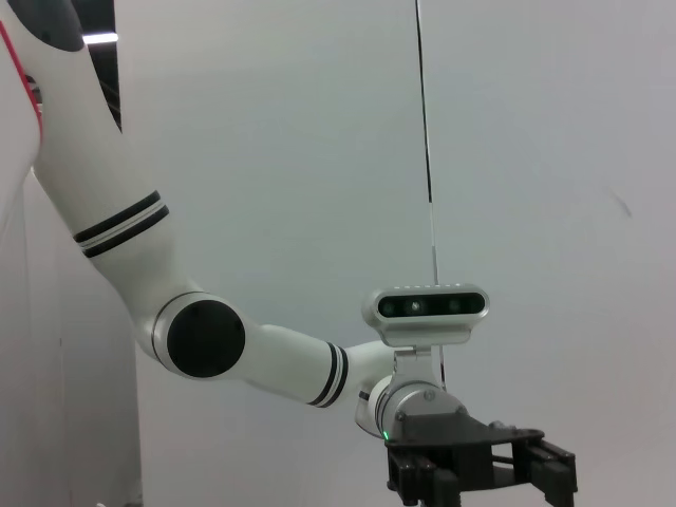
The spot at pixel column 394, row 17 is at a depth of eight hundred four millimetres.
The spot at pixel column 56, row 268 sits two thousand eighty-six millimetres from the camera.
The nearer to the camera, of the spot at pixel column 556, row 438 and the spot at pixel column 95, row 457, is the spot at pixel column 556, row 438.
The z-distance from the camera to the spot at pixel column 596, row 79 is seven hundred eighty-nine millimetres.
